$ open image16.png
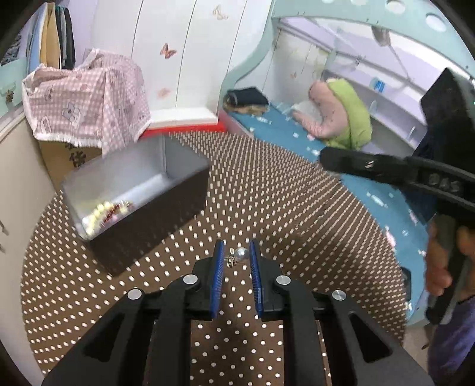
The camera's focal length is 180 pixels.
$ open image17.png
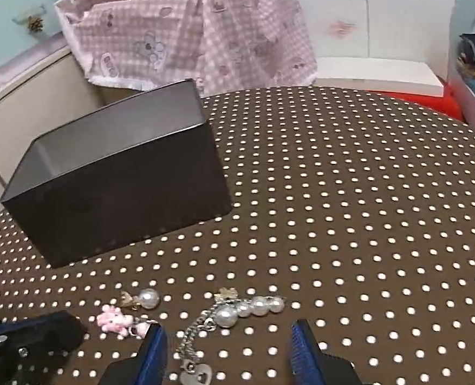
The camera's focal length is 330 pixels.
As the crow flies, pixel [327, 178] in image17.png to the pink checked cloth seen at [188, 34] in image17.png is 26 in.
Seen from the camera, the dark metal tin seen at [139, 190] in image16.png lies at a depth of 9 in.
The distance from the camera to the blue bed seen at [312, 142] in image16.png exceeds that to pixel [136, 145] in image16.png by 42 in.
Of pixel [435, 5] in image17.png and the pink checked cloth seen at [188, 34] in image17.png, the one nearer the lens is the pink checked cloth seen at [188, 34] in image17.png.
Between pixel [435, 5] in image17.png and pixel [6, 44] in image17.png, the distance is 62 in.
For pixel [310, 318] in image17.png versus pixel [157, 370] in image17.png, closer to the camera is pixel [157, 370] in image17.png.
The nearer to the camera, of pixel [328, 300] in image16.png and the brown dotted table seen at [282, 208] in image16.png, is pixel [328, 300] in image16.png.
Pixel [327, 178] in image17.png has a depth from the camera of 9 in.
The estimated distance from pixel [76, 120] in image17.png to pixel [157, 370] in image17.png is 9 in.
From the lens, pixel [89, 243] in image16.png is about 4 in away.
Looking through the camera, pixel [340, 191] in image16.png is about 13 in away.
